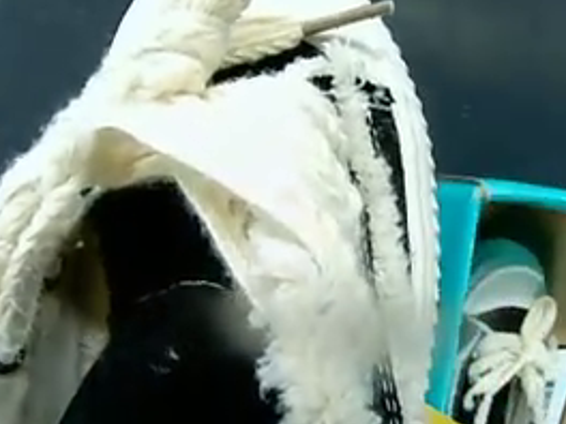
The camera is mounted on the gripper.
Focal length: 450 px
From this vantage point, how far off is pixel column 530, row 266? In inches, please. Roughly 12 inches
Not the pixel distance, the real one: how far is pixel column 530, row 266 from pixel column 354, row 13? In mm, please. Roughly 279 millimeters
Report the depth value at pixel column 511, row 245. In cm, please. Roughly 32 centimeters
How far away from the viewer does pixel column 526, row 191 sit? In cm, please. Roughly 19 centimeters
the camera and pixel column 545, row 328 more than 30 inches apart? No
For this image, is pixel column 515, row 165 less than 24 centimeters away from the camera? No
